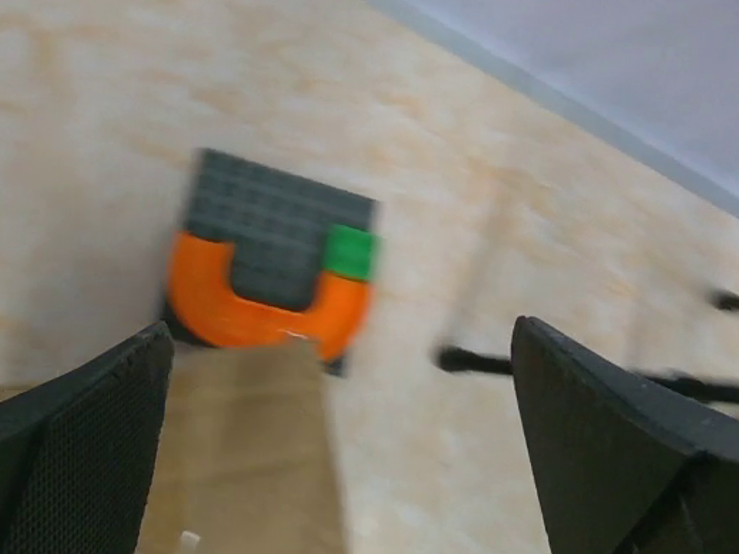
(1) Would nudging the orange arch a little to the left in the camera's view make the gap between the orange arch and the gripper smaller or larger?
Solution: larger
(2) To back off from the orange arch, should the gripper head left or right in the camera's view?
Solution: right
